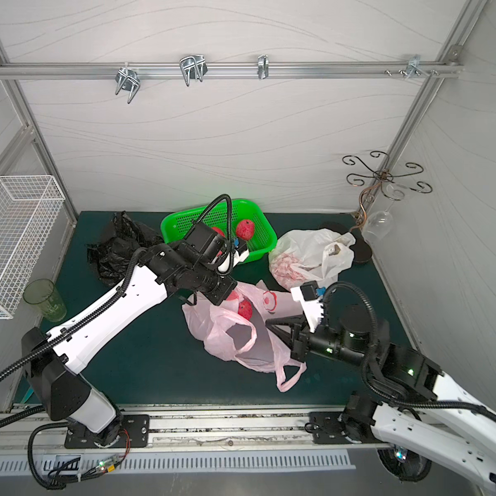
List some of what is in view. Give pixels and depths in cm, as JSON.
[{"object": "black plastic bag", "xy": [123, 241], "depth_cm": 97.6}, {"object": "small metal hook", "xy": [263, 70], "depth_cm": 80.3}, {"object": "green translucent cup", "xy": [39, 292], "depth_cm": 85.8}, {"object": "bronze curled hook stand", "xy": [393, 188], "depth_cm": 83.1}, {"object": "metal bracket", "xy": [413, 65], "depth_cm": 78.3}, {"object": "clear glass on stand", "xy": [380, 221], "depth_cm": 89.2}]
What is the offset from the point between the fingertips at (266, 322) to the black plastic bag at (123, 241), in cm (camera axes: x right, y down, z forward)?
-39.9, -17.9, 31.7
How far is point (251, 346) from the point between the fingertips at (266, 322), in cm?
7.5
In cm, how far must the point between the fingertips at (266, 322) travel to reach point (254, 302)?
8.8
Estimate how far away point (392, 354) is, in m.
0.514
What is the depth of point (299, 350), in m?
0.573
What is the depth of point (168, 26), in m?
0.781
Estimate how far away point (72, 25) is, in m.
0.778
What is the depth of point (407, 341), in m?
0.904
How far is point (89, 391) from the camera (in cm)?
46.7
